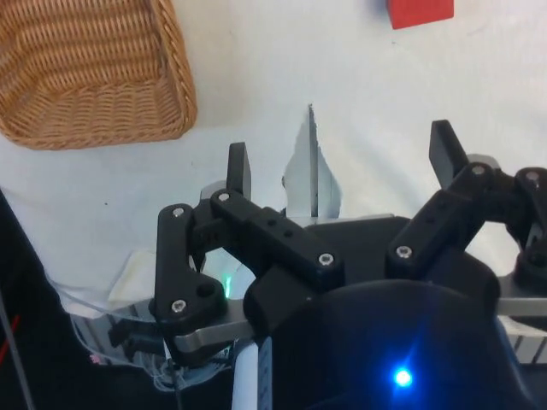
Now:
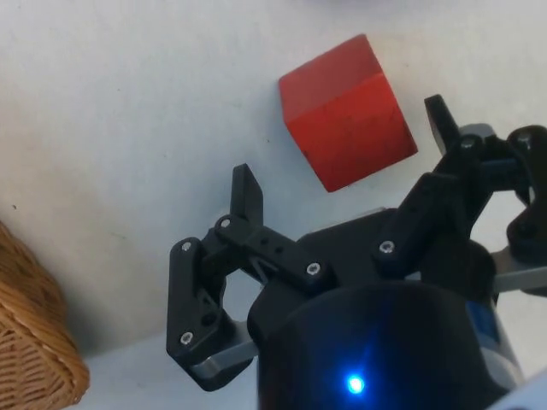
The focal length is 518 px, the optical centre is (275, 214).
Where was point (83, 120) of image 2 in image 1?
out of view
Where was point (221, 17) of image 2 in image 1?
out of view
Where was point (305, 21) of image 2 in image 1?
out of view
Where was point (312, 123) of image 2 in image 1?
out of view
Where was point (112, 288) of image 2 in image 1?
[210, 75]
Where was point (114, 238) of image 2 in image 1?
[229, 35]
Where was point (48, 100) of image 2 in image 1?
out of view
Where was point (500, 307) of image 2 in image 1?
hidden
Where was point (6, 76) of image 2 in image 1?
out of view
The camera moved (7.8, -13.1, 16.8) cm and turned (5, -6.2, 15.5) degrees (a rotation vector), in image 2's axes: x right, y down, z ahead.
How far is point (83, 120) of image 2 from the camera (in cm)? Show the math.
In image 1: out of view, so can't triangulate
Depth by eye ≈ 28.6 cm
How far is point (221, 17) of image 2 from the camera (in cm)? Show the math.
In image 1: out of view, so can't triangulate
Depth by eye ≈ 25.7 cm
